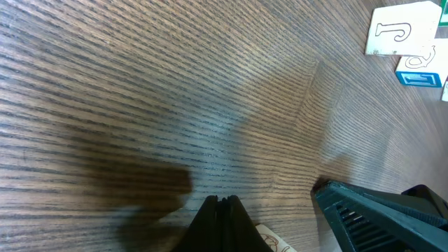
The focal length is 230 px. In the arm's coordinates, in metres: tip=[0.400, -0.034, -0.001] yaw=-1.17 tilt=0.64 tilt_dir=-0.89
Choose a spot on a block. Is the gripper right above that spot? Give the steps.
Block: pixel (404, 23)
Where the gripper would land: (205, 191)
Offset right in the image ≈ 0.131 m
Offset up in the image ≈ 0.082 m
Image right, in the arm's axes = (cos(yaw), sin(yaw)) = (cos(-1.17), sin(-1.17)) = (0.390, -0.921)
Image up, in the arm's axes = (-sin(yaw), cos(yaw)) = (0.921, 0.390)
Move = offset right · image right + offset up · image up = 0.131 · (0.390, -0.921) + 0.082 · (0.921, 0.390) = (0.127, -0.089) m
Target = tip + move = (0.400, -0.034) + (0.127, -0.089) = (0.527, -0.123) m
Length of the move = √(0.127² + (-0.089)²) = 0.155 m
Lined up (within 0.02 m)? 0.155 ≥ 0.02, so no
